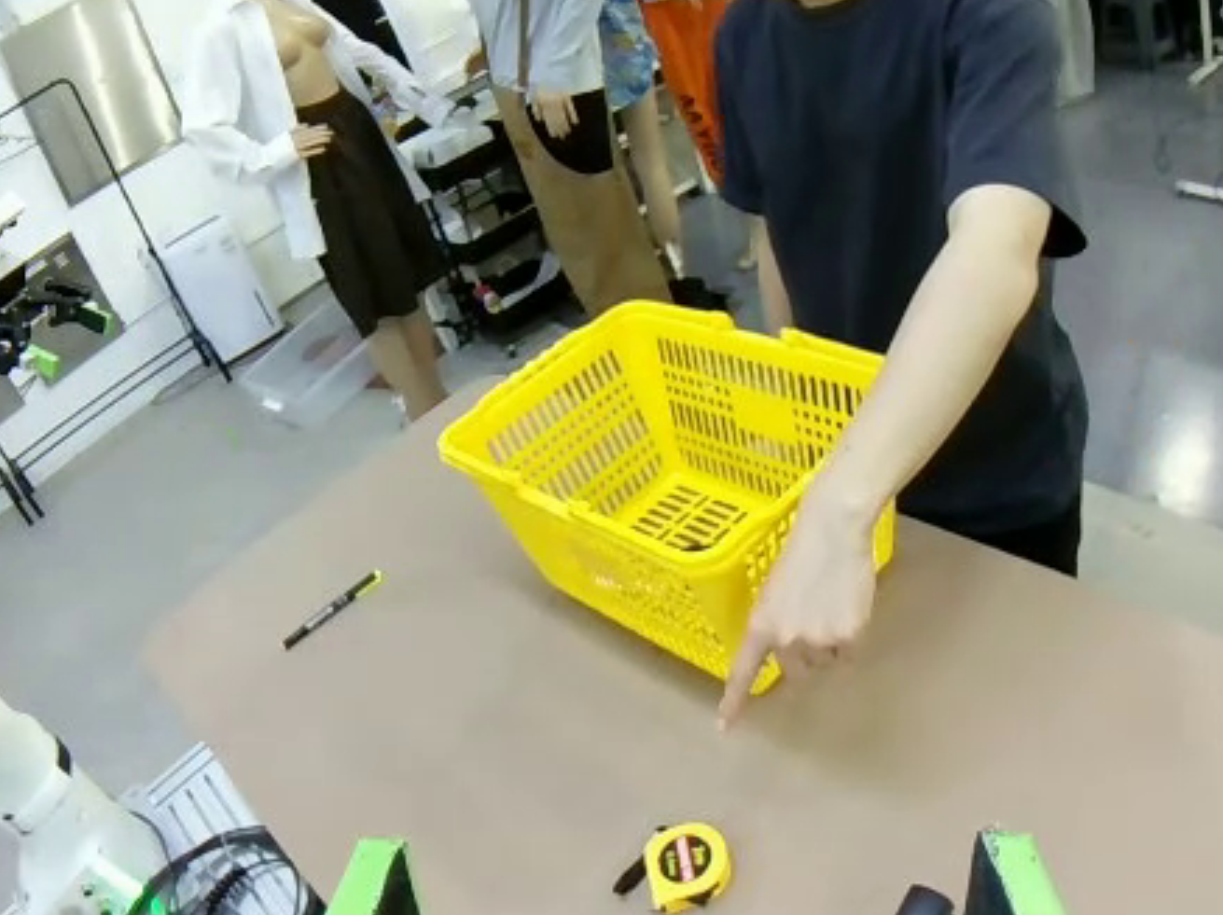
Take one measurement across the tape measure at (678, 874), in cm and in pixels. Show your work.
Real span ~ 6.6 cm
Edge pixels: (655, 905), (712, 832)
Span in pixels = sqrt((712 - 655)**2 + (905 - 832)**2) = 93 px
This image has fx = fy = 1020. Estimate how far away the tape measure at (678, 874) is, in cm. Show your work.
Distance = focal length * real span / span in pixels = 1020 * 6.6 / 93 = 72.4 cm
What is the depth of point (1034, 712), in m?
0.719
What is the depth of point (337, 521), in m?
1.189
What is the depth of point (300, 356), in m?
3.758
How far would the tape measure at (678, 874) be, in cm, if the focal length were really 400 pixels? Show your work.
Distance = focal length * real span / span in pixels = 400 * 6.6 / 93 = 28.4 cm
